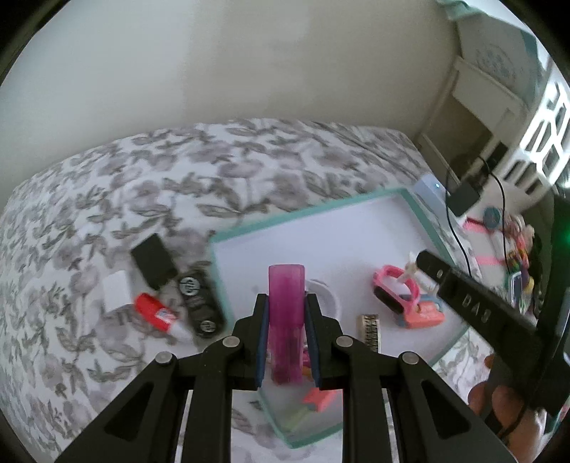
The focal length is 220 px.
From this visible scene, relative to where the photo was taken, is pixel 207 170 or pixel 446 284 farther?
pixel 207 170

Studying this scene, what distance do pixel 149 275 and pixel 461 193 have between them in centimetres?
44.5

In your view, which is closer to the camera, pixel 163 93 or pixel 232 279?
pixel 232 279

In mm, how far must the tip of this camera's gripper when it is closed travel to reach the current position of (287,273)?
24

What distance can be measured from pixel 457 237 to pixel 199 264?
41.4 cm

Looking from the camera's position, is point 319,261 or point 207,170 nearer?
point 319,261

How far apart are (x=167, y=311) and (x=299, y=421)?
0.17 meters

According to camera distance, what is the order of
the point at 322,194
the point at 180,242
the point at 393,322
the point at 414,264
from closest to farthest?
the point at 414,264
the point at 393,322
the point at 180,242
the point at 322,194

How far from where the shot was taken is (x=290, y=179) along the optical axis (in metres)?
0.30

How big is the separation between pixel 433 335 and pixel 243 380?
0.26 m

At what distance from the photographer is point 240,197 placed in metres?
0.28

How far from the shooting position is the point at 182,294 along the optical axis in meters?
0.19

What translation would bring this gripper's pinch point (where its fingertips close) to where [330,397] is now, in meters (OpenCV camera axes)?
(0.038, 0.092, 0.017)

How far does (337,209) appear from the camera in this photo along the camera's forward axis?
10.62 inches

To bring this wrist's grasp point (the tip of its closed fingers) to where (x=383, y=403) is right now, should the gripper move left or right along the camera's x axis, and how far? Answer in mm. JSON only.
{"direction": "right", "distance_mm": 29}

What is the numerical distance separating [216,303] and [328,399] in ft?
0.46

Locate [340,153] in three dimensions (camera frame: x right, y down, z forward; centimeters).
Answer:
(10.0, -16.2, 35.6)

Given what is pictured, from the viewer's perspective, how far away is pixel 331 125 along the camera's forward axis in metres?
0.40

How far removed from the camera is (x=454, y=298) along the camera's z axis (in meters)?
0.09

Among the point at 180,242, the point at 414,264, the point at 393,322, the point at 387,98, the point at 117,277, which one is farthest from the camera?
the point at 387,98

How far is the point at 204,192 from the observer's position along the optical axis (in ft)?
0.92

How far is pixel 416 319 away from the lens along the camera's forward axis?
0.667 feet

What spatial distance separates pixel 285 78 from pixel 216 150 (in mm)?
214

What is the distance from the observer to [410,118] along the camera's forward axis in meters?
0.44

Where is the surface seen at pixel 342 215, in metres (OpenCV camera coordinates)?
(0.078, -0.038, 0.281)

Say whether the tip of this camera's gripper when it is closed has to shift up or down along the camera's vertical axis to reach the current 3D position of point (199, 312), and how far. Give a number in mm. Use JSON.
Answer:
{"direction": "down", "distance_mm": 29}

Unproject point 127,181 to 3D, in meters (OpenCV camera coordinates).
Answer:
(-0.262, -0.106, 0.286)
